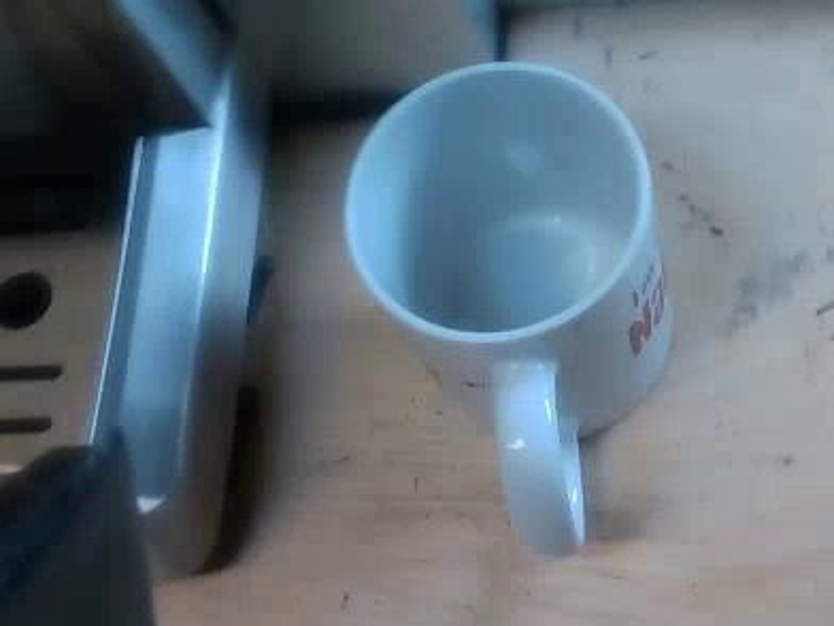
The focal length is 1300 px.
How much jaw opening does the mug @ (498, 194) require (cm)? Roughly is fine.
7 centimetres
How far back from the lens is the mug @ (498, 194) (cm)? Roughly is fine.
40 centimetres
